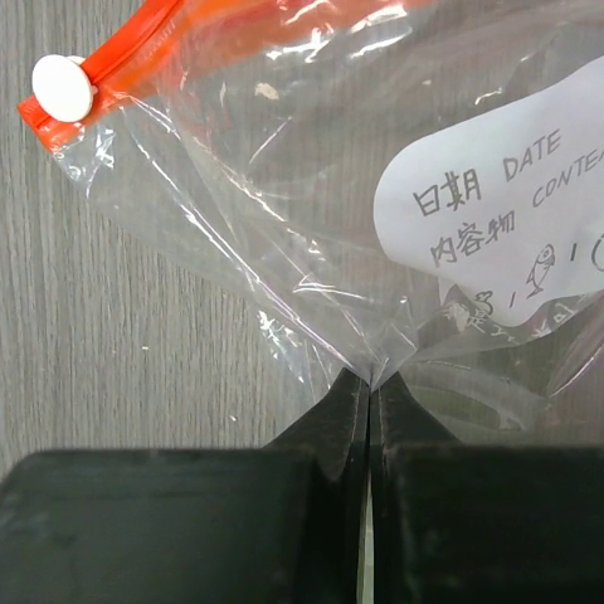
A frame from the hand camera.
- fingertip plane to the label @ (544, 198): 1.1 cm
- the label @ (544, 198) sideways correction: Right: 4.1 cm
